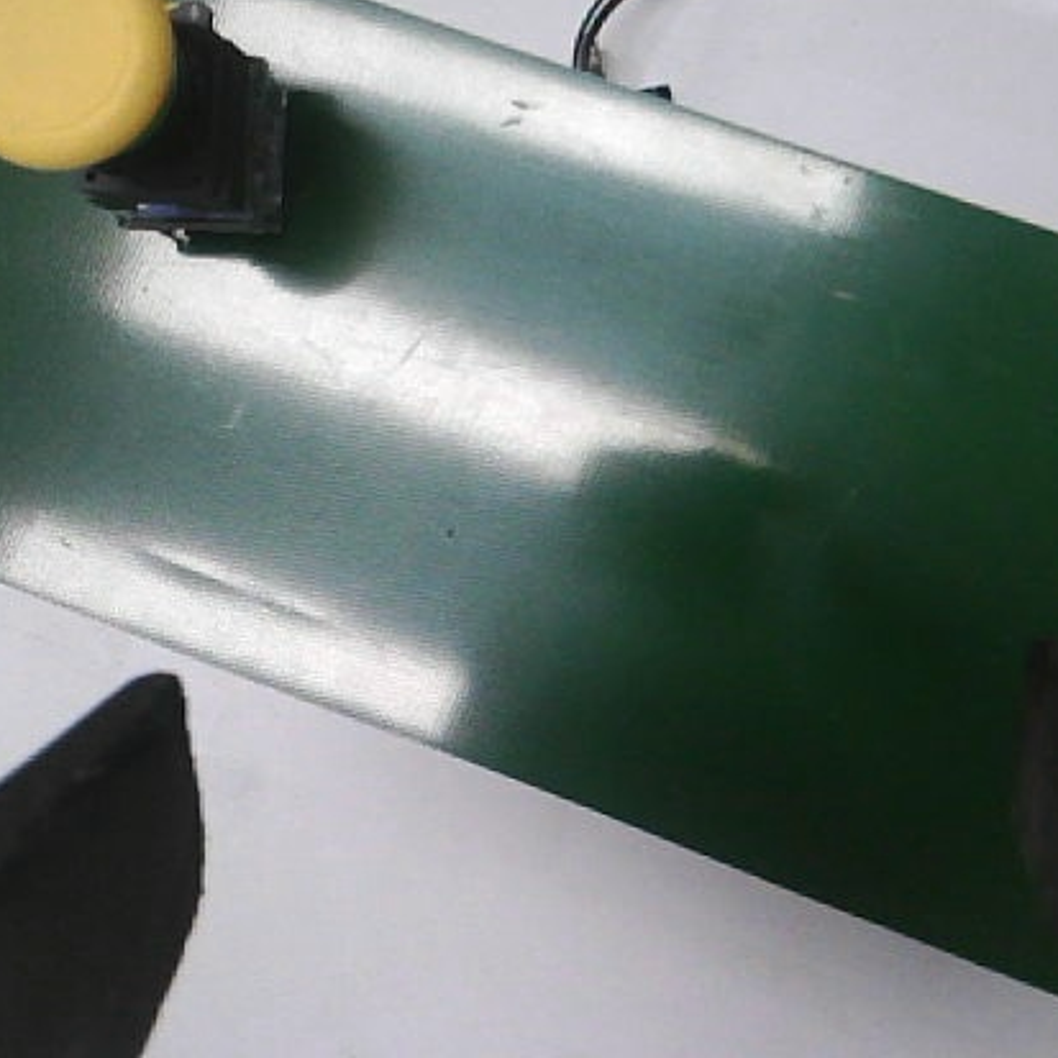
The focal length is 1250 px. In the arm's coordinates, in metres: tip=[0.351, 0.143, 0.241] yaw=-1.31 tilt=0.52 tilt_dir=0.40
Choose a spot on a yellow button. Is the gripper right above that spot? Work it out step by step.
Yellow button: at (106, 88)
Where the gripper would land: (669, 679)
Gap right in the image ≈ -0.083 m
Gap up in the image ≈ 0.099 m
Image right, in the arm's axes = (cos(yaw), sin(yaw)) = (cos(-1.31), sin(-1.31)) = (0.258, -0.966)
Image up, in the arm's axes = (-sin(yaw), cos(yaw)) = (0.966, 0.258)
Move = gap right × image right + gap up × image up = -0.083 × (0.258, -0.966) + 0.099 × (0.966, 0.258) = (0.074, 0.106) m
New position = tip + move = (0.351, 0.143) + (0.074, 0.106) = (0.425, 0.249) m
Length of the move = √(0.074² + 0.106²) = 0.129 m
Lined up (within 0.02 m)? 0.129 ≥ 0.02, so no
